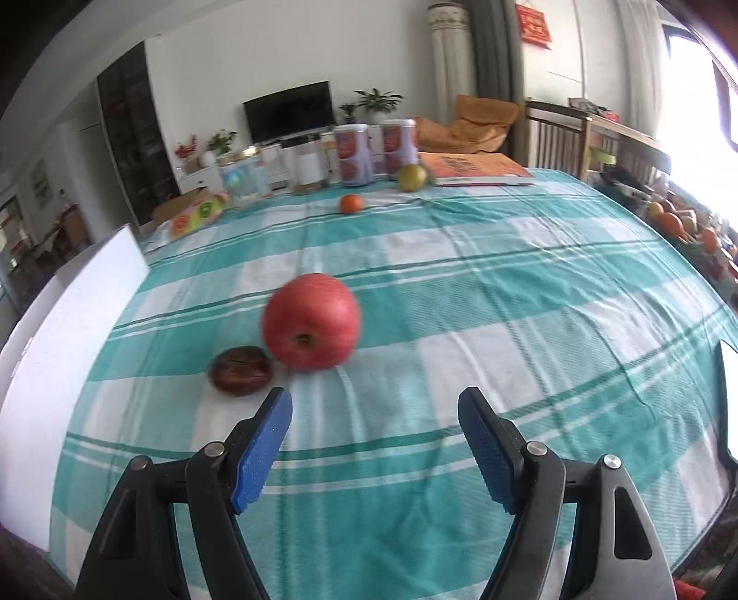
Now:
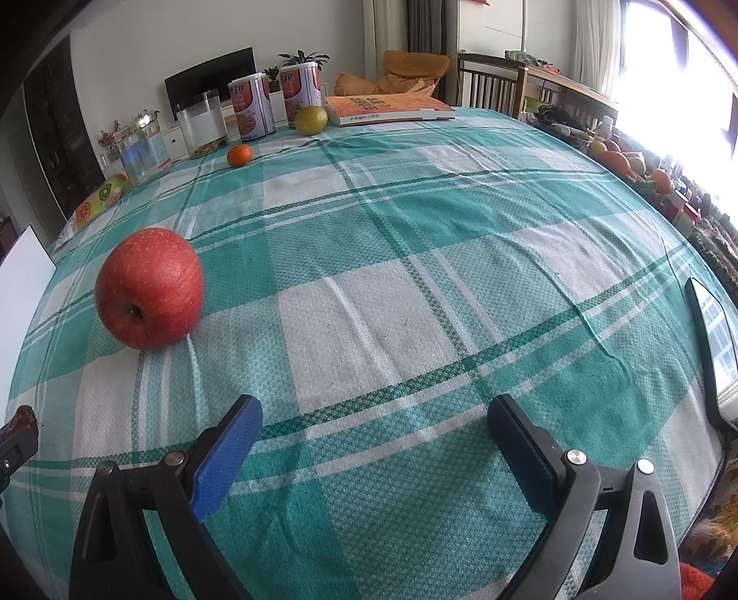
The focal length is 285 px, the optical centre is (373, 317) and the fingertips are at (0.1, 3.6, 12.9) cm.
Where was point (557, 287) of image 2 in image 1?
[611, 350]
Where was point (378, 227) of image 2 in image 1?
[486, 294]
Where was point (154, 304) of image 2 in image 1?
[332, 337]
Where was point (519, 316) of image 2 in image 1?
[583, 371]
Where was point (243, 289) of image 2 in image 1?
[383, 332]
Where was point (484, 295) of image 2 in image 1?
[561, 354]
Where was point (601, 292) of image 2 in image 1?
[643, 355]
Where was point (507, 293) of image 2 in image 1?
[576, 354]
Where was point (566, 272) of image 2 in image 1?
[619, 338]
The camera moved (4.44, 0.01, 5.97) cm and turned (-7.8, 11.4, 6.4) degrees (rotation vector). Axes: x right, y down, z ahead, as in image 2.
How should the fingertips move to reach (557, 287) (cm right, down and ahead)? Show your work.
In image 1: (611, 350)
Lens distortion: too large to triangulate
Depth ≈ 15.3 cm
Right of the camera ≈ 11.7 cm
Down from the camera ≈ -1.9 cm
Offset = (right, down, depth) - fingertips = (11.7, -1.9, 15.3) - (0.1, 3.6, 12.9) = (11.6, -5.5, 2.4) cm
Between the fingers? no
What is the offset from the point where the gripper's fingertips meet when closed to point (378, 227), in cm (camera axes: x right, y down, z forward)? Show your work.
In image 1: (486, 294)
Lens distortion: too large to triangulate
Depth ≈ 19.2 cm
Right of the camera ≈ 0.4 cm
Down from the camera ≈ -6.3 cm
Offset = (right, down, depth) - fingertips = (0.4, -6.3, 19.2) - (0.1, 3.6, 12.9) = (0.3, -9.9, 6.3) cm
Between the fingers? no
